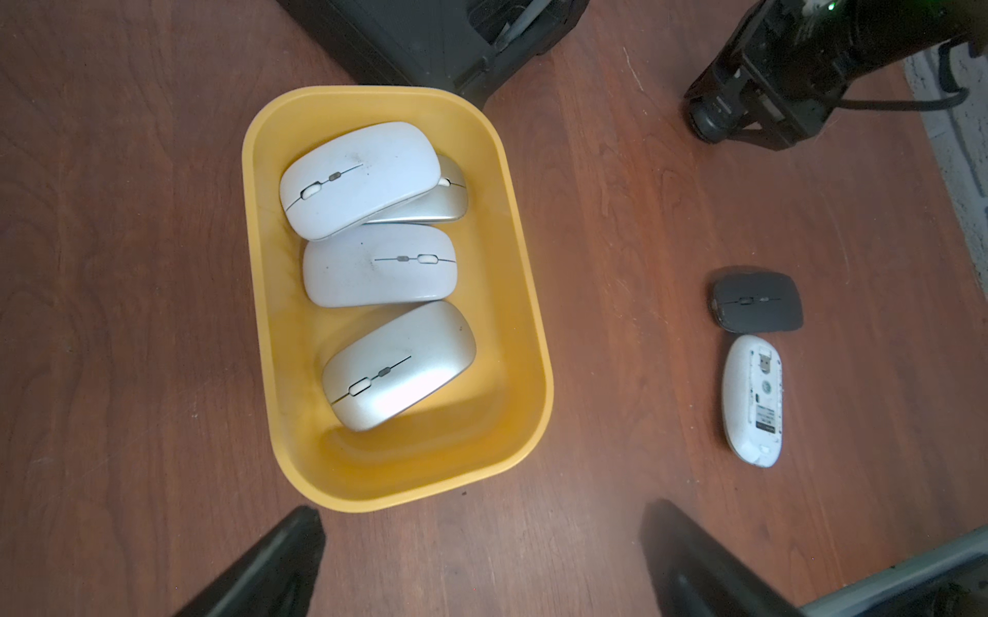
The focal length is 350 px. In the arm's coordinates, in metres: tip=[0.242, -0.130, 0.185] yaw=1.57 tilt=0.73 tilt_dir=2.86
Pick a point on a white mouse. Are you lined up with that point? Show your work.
White mouse: at (375, 168)
Spot straight below the gripper: (431, 443)
Gap right in the image ≈ -0.047 m
Gap up in the image ≈ 0.173 m
Image right, in the arm's axes = (cos(yaw), sin(yaw)) = (cos(1.57), sin(1.57)) = (0.001, 1.000)
Image up, in the arm's axes = (-sin(yaw), cos(yaw)) = (-1.000, 0.001)
Move = gap right · image right + gap up · image up = -0.047 · (0.001, 1.000) + 0.173 · (-1.000, 0.001) = (-0.173, -0.047) m
Target = tip + move = (0.242, -0.130) + (-0.173, -0.047) = (0.069, -0.177) m
Distance to move = √((-0.173)² + (-0.047)²) = 0.179 m
Lined up (within 0.02 m)? 0.179 ≥ 0.02, so no
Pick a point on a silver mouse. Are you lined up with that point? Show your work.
Silver mouse: at (420, 350)
Spot straight below the gripper: (431, 443)
Gap right in the image ≈ -0.012 m
Gap up in the image ≈ 0.062 m
Image right, in the arm's axes = (cos(yaw), sin(yaw)) = (cos(1.57), sin(1.57)) = (0.001, 1.000)
Image up, in the arm's axes = (-sin(yaw), cos(yaw)) = (-1.000, 0.001)
Move = gap right · image right + gap up · image up = -0.012 · (0.001, 1.000) + 0.062 · (-1.000, 0.001) = (-0.062, -0.012) m
Target = tip + move = (0.242, -0.130) + (-0.062, -0.012) = (0.180, -0.142) m
Distance to move = √((-0.062)² + (-0.012)²) = 0.063 m
Lined up (within 0.02 m)? 0.063 ≥ 0.02, so no
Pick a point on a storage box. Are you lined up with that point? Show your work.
Storage box: at (475, 427)
Spot straight below the gripper: (431, 443)
Gap right in the image ≈ 0.033 m
Gap up in the image ≈ 0.010 m
Image right, in the arm's axes = (cos(yaw), sin(yaw)) = (cos(1.57), sin(1.57)) = (0.001, 1.000)
Image up, in the arm's axes = (-sin(yaw), cos(yaw)) = (-1.000, 0.001)
Move = gap right · image right + gap up · image up = 0.033 · (0.001, 1.000) + 0.010 · (-1.000, 0.001) = (-0.010, 0.033) m
Target = tip + move = (0.242, -0.130) + (-0.010, 0.033) = (0.232, -0.097) m
Distance to move = √((-0.010)² + 0.033²) = 0.034 m
Lined up (within 0.02 m)? 0.034 ≥ 0.02, so no
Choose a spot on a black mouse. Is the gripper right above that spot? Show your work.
Black mouse: at (756, 303)
Spot straight below the gripper: (431, 443)
Gap right in the image ≈ 0.320 m
Gap up in the image ≈ 0.117 m
Image right, in the arm's axes = (cos(yaw), sin(yaw)) = (cos(1.57), sin(1.57)) = (0.001, 1.000)
Image up, in the arm's axes = (-sin(yaw), cos(yaw)) = (-1.000, 0.001)
Move = gap right · image right + gap up · image up = 0.320 · (0.001, 1.000) + 0.117 · (-1.000, 0.001) = (-0.117, 0.320) m
Target = tip + move = (0.242, -0.130) + (-0.117, 0.320) = (0.125, 0.190) m
Distance to move = √((-0.117)² + 0.320²) = 0.341 m
Lined up (within 0.02 m)? 0.341 ≥ 0.02, so no
